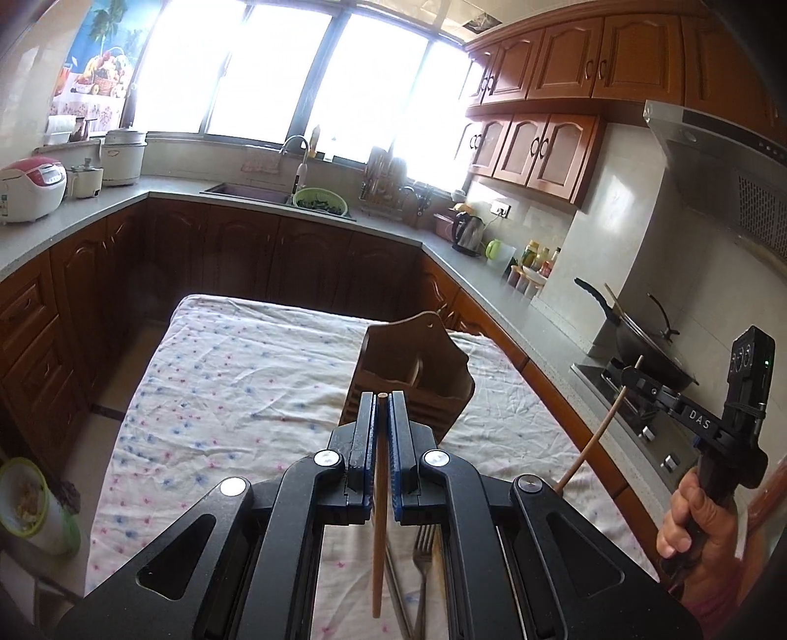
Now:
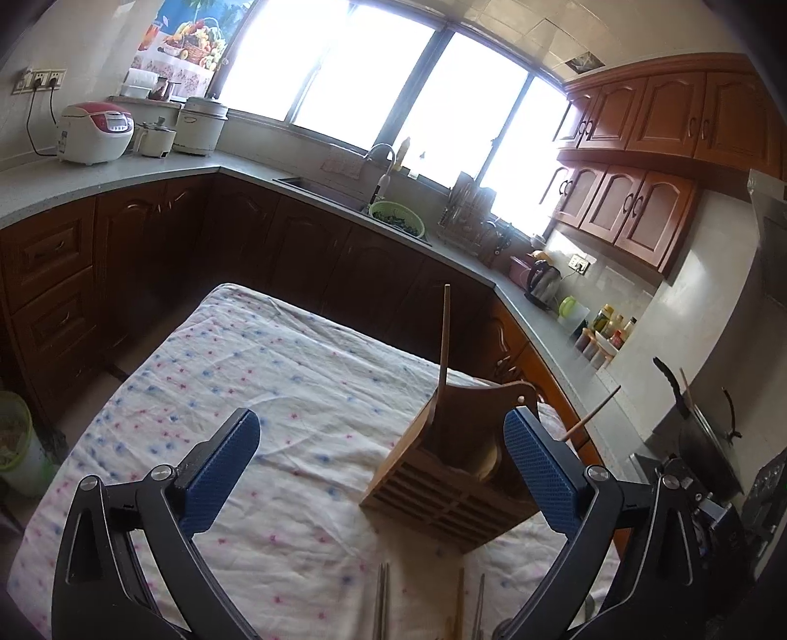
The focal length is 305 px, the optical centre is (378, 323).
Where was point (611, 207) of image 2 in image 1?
[520, 153]
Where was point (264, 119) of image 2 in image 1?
[179, 135]
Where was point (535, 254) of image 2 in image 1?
[456, 207]
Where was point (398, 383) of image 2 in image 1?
[345, 341]
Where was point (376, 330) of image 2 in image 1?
[322, 306]
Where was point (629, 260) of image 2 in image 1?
[544, 197]
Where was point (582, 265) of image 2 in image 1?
[503, 209]
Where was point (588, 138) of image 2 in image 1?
[491, 93]
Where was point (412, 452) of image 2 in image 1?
[358, 375]
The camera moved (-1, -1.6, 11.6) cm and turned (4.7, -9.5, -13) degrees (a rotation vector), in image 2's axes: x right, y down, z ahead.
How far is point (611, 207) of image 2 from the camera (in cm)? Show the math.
In image 1: (520, 153)
Lens distortion: too large to triangulate
Depth ≈ 102.1 cm
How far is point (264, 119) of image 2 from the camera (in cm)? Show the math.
In image 1: (179, 135)
Lens distortion: too large to triangulate
Depth ≈ 159.7 cm
